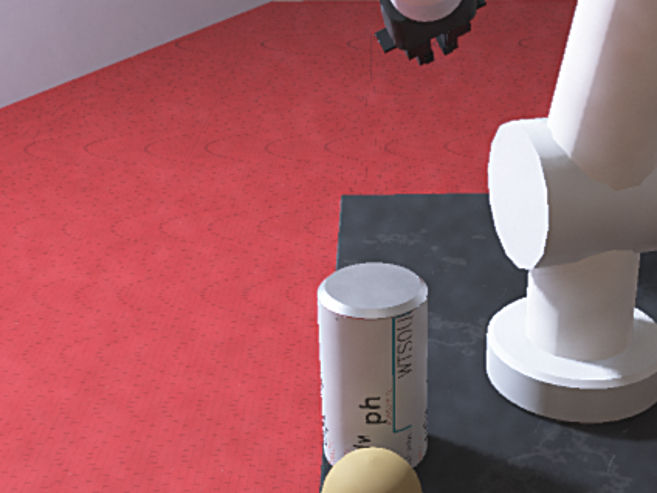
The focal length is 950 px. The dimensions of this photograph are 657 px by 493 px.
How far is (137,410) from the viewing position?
5.842 ft

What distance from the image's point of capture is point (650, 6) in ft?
1.605

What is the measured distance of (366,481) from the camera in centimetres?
51.9

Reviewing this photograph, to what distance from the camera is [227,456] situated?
1.647 meters

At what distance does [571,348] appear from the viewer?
25.37 inches

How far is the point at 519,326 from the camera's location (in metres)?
0.690

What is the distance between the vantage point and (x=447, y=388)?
2.249 ft

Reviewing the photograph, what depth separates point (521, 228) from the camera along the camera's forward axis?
0.619 meters

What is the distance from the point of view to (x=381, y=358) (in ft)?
1.827
